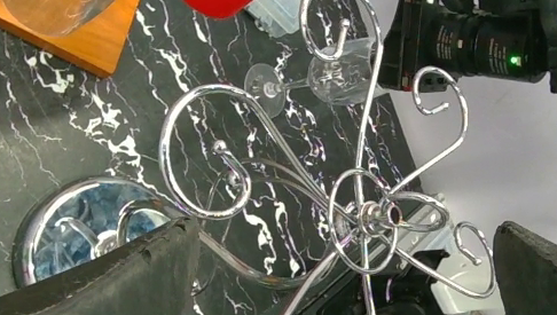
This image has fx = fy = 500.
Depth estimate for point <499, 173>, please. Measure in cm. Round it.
Estimated at 81 cm.
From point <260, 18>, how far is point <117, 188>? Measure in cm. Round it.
Around 31 cm.
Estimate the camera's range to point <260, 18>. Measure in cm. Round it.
It's roughly 67 cm from the lens.
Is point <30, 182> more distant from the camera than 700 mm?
no
